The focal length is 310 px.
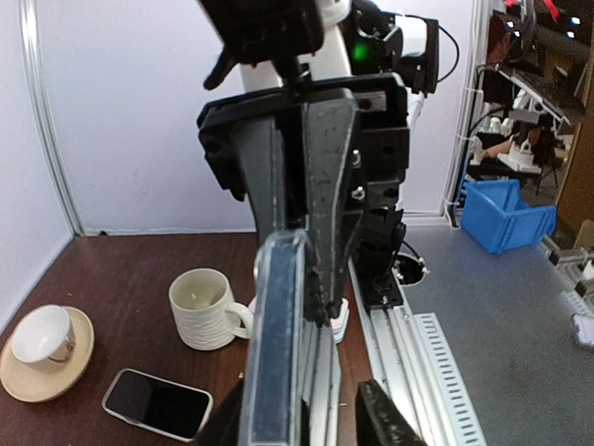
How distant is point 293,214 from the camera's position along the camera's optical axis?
0.376ft

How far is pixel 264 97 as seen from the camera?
0.14m

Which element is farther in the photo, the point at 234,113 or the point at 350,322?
the point at 350,322

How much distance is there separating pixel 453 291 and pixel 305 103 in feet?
1.71

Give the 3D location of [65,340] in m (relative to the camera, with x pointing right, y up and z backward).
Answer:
(-0.350, -0.157, -0.346)

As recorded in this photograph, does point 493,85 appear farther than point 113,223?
No

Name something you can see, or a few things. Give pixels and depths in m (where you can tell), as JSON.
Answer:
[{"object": "blue bin", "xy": [506, 216], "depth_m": 0.556}, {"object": "tan saucer", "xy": [36, 376]}, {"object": "white cup", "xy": [42, 337], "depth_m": 0.366}]

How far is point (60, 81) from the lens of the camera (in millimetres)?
531

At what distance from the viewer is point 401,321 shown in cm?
47.6

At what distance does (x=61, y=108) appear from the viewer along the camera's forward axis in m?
0.57

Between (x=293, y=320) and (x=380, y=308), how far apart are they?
465 millimetres

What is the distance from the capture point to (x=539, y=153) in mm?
1021

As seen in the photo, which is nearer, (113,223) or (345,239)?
(345,239)

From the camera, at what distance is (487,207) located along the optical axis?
59.9cm

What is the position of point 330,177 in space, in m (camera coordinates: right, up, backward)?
(0.009, 0.020, -0.108)

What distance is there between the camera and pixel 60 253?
62.0 centimetres

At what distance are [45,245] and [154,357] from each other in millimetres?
489

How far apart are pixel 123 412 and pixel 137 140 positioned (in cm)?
56.7
